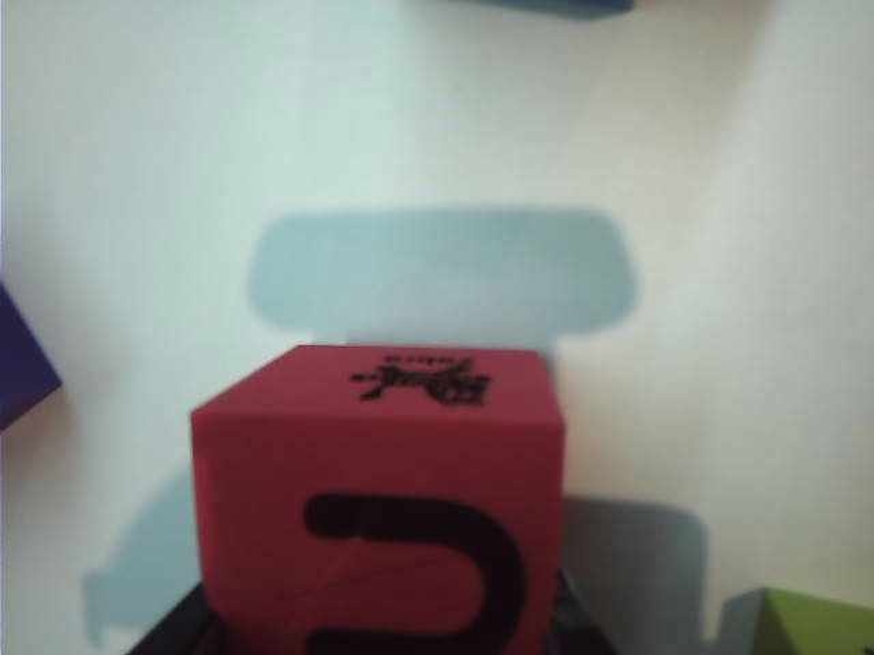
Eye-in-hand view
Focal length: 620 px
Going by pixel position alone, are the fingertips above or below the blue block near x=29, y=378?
In the picture, the fingertips are below the blue block near x=29, y=378.

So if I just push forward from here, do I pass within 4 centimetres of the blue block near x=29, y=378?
nope

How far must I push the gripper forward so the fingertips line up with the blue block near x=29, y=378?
It's 6.3 centimetres.

